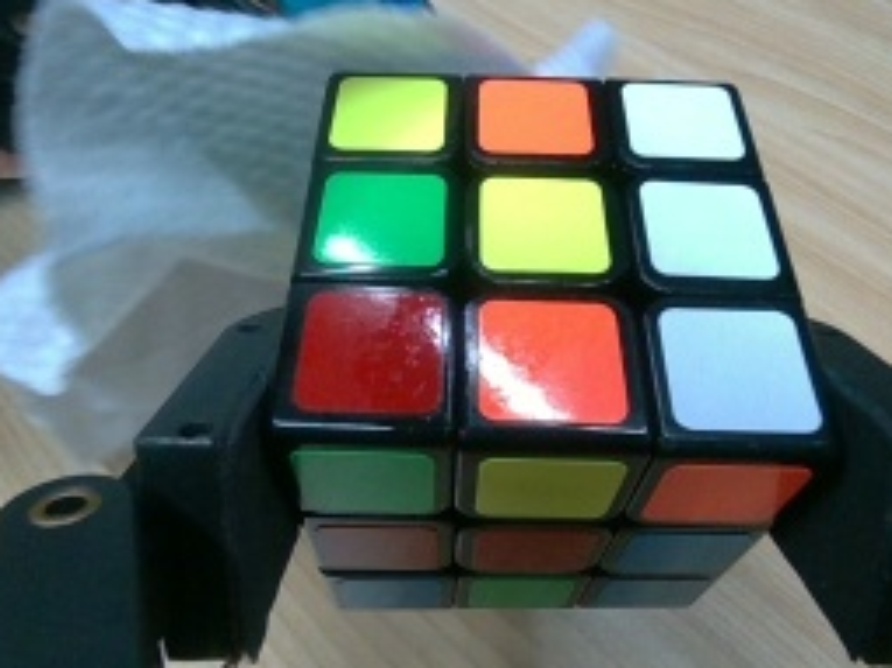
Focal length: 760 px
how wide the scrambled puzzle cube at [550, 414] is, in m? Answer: 0.05m.
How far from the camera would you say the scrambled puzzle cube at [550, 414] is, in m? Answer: 0.06m.
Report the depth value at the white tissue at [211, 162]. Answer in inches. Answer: 4in.
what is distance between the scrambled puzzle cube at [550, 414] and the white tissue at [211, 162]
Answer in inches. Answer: 3in.
